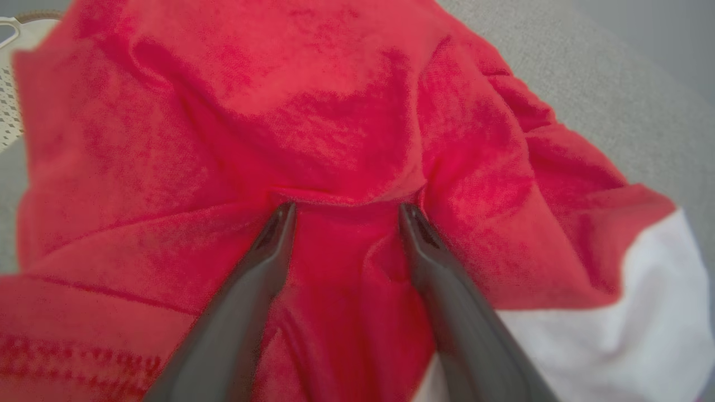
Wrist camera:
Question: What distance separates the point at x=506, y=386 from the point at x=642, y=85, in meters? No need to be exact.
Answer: Measured point to point, the point at x=506, y=386 and the point at x=642, y=85 are 0.23 meters apart.

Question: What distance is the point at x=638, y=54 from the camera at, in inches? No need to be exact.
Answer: Along the camera's viewing axis, the point at x=638, y=54 is 7 inches out.

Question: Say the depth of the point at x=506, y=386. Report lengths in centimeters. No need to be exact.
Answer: Along the camera's viewing axis, the point at x=506, y=386 is 5 centimeters out.

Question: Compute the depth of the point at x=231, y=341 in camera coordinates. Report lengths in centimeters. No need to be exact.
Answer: Along the camera's viewing axis, the point at x=231, y=341 is 6 centimeters out.

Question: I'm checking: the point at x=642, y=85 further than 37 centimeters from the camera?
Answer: nope

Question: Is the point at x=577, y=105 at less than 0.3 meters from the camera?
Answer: yep

